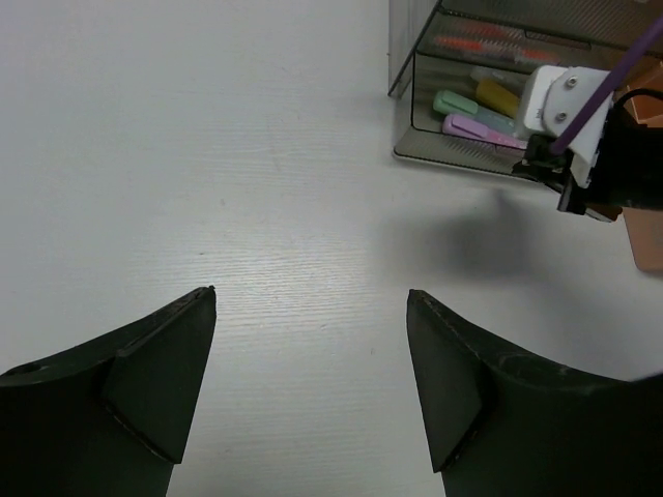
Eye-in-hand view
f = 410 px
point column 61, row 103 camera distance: 37.0 centimeters.
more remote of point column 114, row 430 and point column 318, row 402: Point column 318, row 402.
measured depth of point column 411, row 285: 38.6 centimeters.
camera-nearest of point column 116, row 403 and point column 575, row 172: Point column 116, row 403.
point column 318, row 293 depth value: 36.6 centimeters.
